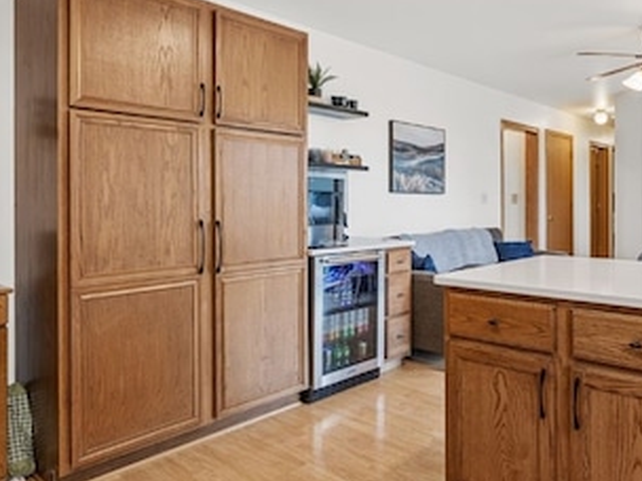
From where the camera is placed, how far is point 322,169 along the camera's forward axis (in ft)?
11.9

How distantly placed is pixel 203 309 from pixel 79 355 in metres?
0.56

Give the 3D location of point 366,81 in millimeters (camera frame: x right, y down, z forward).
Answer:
(414, -1347, 4387)

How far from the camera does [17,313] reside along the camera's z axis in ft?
9.29

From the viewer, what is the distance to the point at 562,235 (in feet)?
23.4

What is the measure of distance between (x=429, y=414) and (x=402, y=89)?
9.53 feet

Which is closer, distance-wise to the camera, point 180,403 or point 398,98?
point 180,403

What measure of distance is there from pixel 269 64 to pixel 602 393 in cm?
233

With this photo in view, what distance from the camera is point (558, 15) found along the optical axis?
3.39 meters

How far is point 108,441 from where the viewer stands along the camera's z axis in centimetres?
260

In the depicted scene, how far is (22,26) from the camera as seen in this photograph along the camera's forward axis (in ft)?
8.74

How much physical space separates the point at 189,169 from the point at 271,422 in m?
1.44

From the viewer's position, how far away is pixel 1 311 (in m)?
2.48

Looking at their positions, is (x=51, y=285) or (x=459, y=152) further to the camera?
(x=459, y=152)

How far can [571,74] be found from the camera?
4962 mm

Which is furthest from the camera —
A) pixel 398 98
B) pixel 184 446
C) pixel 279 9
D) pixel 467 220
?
pixel 467 220

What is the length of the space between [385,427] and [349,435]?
0.21 metres

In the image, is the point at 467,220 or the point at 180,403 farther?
the point at 467,220

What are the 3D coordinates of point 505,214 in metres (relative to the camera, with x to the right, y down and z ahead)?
(2.28, -0.33, 6.18)

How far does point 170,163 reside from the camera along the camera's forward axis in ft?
8.77

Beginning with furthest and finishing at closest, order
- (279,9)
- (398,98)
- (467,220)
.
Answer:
(467,220), (398,98), (279,9)

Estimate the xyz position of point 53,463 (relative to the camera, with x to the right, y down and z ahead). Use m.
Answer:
(-1.05, 0.90, 2.51)

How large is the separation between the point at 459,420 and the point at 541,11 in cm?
279
